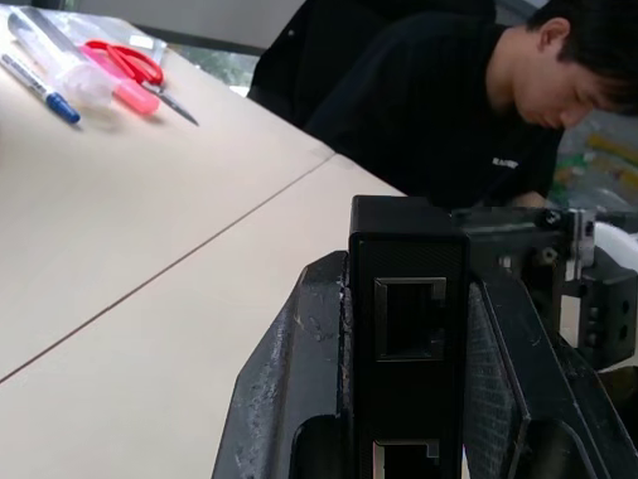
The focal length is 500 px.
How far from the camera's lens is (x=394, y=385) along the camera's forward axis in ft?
0.269

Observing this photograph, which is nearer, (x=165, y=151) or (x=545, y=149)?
(x=165, y=151)

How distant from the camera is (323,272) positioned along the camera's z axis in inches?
3.41

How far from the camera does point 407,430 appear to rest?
0.083m

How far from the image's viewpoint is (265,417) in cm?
6.2

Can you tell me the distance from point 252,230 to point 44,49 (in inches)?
9.93

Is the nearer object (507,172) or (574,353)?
(574,353)

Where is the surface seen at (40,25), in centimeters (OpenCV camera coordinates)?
(-26.1, -20.1, 47.5)

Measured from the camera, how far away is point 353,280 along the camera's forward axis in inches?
3.22

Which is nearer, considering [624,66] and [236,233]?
[236,233]

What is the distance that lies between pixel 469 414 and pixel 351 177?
0.612m

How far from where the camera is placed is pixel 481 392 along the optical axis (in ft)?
0.237

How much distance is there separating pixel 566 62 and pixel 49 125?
683 millimetres

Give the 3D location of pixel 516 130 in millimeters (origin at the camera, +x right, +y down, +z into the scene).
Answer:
(366, -203, 897)

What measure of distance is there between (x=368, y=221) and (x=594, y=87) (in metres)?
0.756

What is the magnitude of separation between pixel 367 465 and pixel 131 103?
0.481m

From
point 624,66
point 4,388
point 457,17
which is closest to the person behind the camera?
point 4,388

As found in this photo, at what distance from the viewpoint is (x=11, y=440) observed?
205mm

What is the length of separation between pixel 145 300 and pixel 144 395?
0.224 feet

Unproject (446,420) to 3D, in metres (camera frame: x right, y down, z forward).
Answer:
(0.021, 0.030, 0.082)

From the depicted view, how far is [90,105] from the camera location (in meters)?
0.450

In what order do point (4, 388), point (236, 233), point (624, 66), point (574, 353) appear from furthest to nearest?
point (624, 66) > point (236, 233) > point (4, 388) > point (574, 353)

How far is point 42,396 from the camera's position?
22.5 cm
